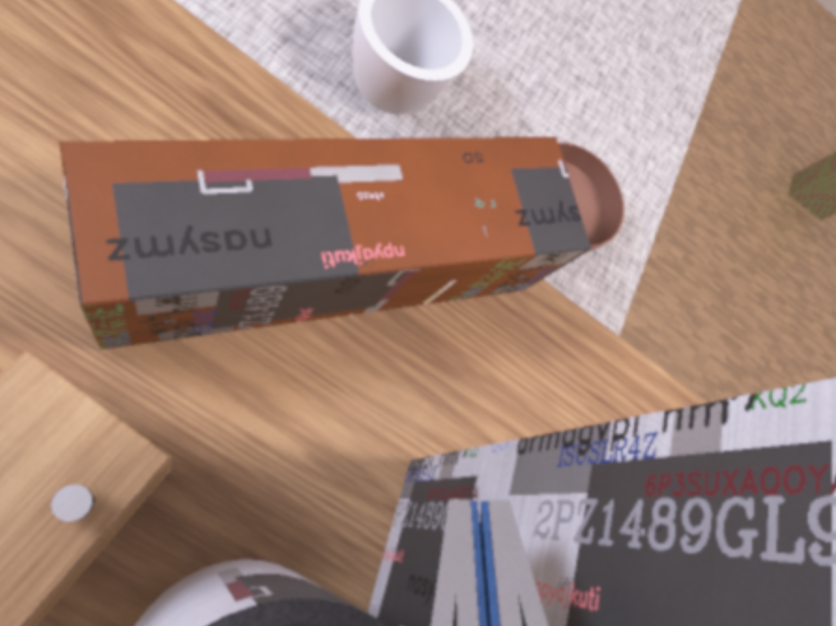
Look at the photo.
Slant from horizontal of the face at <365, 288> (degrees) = 90 deg
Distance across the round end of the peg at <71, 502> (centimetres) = 0.8 centimetres
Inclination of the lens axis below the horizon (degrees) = 63 deg
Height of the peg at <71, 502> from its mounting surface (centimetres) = 0.7 centimetres
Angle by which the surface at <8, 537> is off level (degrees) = 0 deg
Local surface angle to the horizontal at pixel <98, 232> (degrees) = 0 deg
